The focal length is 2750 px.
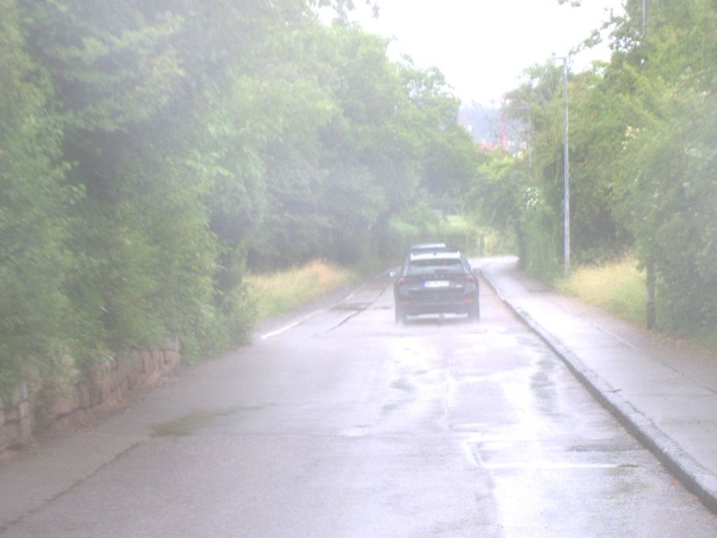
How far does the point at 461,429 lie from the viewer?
83.4ft

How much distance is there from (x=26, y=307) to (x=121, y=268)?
5.19m

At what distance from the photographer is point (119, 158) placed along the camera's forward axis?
23602 mm

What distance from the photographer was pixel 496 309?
55850 mm

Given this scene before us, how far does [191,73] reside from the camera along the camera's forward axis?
23.1 metres

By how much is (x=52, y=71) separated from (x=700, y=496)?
633cm

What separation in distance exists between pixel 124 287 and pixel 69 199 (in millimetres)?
4232

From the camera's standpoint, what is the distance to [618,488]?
60.7ft

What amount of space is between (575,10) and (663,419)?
1811 cm

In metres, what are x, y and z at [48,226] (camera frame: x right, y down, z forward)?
(-2.23, -0.31, 19.97)

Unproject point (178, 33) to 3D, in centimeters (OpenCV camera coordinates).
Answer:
(-155, -202, 2385)

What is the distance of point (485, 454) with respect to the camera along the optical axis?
21.9 meters

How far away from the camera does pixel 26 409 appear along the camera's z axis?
20.0 meters

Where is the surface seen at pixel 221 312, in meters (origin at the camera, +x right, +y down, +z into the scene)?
(-1.88, 0.59, 37.85)

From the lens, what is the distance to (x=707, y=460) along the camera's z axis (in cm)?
1906

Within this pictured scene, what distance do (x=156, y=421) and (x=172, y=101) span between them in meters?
4.43

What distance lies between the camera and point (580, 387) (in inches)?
1293
